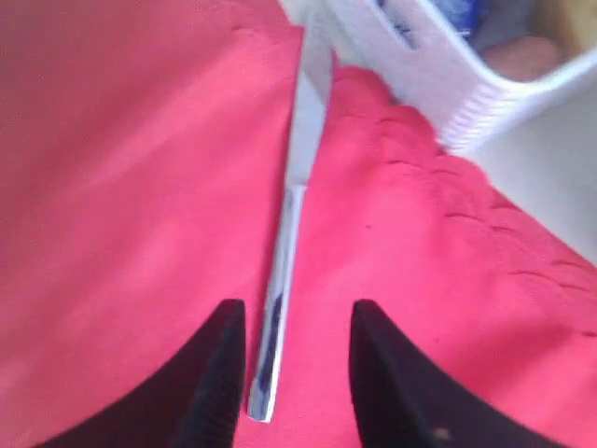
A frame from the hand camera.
Depth to the surface at (426, 399), please.
a. 7.4 centimeters
b. 13.1 centimeters
c. 23.3 centimeters
-> a. 7.4 centimeters
How far off is the surface at (220, 200) from whoever took this picture?
a. 22.9 centimeters
b. 87.4 centimeters
c. 44.8 centimeters
d. 11.7 centimeters
-> a. 22.9 centimeters
Say how far the surface at (220, 200) is from the surface at (426, 399).
a. 9.3 centimeters
b. 16.9 centimeters
-> b. 16.9 centimeters
Judge whether the surface at (29, 259) lies more than 30 centimeters away from the camera.
a. Yes
b. No
-> b. No
Say the depth of the surface at (487, 150).
a. 4.7 centimeters
b. 23.7 centimeters
c. 8.1 centimeters
d. 13.9 centimeters
-> b. 23.7 centimeters
How far away from the viewer does the surface at (364, 318) sit?
a. 21.6 centimeters
b. 44.9 centimeters
c. 93.2 centimeters
d. 10.4 centimeters
-> d. 10.4 centimeters
